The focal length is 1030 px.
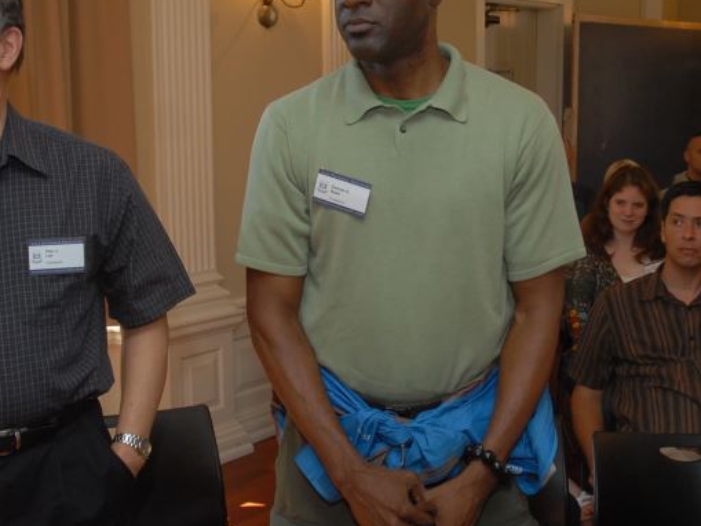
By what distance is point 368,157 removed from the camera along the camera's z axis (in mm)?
1595

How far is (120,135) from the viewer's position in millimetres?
4225

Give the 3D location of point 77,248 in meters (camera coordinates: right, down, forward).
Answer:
(-0.46, -0.02, 1.73)

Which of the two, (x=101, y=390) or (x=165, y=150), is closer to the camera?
(x=101, y=390)

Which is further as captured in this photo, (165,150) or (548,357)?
(165,150)

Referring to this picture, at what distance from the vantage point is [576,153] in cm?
677

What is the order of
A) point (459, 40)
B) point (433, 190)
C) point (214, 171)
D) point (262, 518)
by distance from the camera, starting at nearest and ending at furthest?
point (433, 190) < point (262, 518) < point (214, 171) < point (459, 40)

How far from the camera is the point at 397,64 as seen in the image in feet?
5.30

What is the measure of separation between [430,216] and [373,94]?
0.74 ft

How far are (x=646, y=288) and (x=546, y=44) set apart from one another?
14.6ft

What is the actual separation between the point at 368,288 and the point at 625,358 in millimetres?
1525

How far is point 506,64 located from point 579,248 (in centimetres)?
555

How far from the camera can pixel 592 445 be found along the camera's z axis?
7.62 feet

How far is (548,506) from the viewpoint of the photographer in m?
2.26

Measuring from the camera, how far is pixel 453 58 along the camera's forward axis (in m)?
1.71

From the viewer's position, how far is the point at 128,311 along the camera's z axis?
189 cm

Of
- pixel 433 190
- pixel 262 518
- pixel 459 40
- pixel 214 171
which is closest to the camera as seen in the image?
pixel 433 190

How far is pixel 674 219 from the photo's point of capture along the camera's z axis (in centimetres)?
289

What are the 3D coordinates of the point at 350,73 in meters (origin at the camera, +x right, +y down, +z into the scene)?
(0.00, -0.31, 1.67)

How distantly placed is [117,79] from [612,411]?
2422 millimetres

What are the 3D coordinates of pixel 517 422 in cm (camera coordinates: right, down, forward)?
(26, 25, 163)

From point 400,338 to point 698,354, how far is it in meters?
1.51
